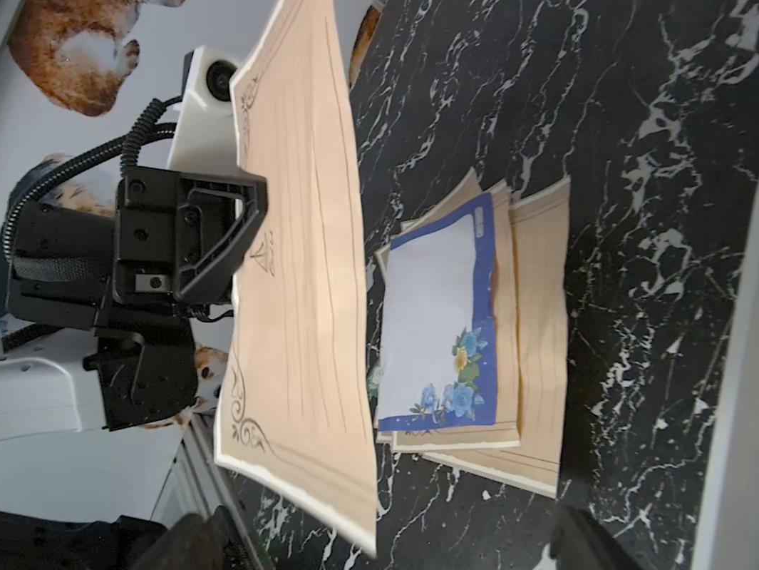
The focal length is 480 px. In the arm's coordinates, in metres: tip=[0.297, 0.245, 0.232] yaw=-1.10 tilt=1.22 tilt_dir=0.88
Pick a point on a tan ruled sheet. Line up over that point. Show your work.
Tan ruled sheet: pixel (295, 436)
Where the gripper would land: (691, 567)
Offset right in the image: about -0.087 m
Offset up in the image: about 0.039 m
Image right, in the arm's axes = (cos(yaw), sin(yaw)) = (cos(-1.10), sin(-1.10)) = (0.454, -0.891)
Image up, in the arm's axes = (-sin(yaw), cos(yaw)) = (0.891, 0.454)
Move = offset right * image right + offset up * image up = -0.087 * (0.454, -0.891) + 0.039 * (0.891, 0.454) = (-0.005, 0.095) m
New position = tip + move = (0.297, 0.245) + (-0.005, 0.095) = (0.292, 0.340) m
Length of the move = sqrt((-0.005)^2 + 0.095^2) = 0.095 m
Lined up before the move (within 0.02 m)? 0.095 >= 0.02, so no
